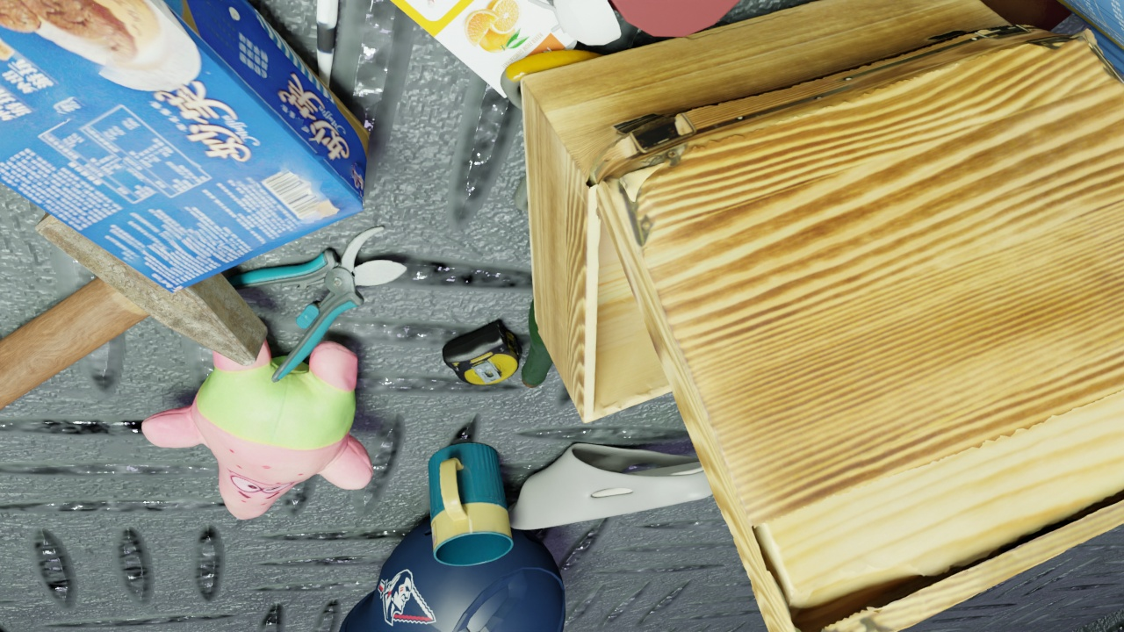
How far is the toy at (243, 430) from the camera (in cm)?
69.9
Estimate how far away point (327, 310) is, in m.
0.595
